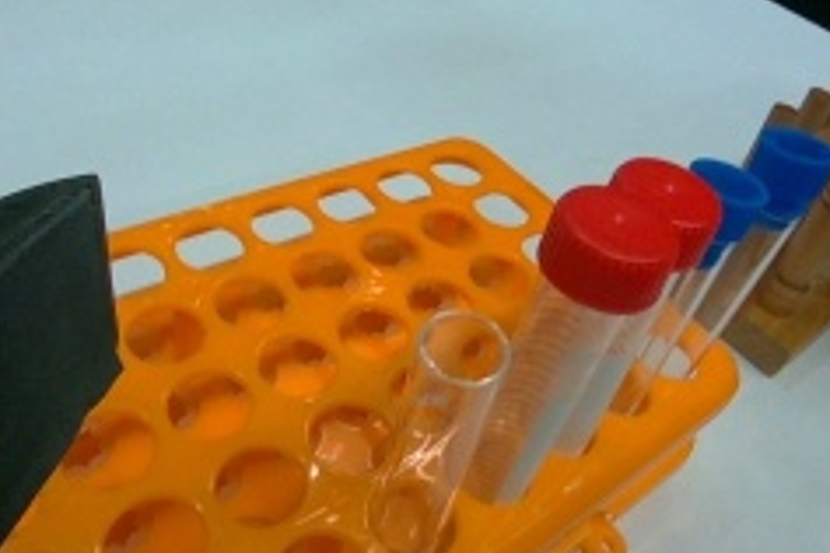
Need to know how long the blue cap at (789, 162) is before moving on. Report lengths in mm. 22
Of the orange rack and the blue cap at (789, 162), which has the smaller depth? blue cap
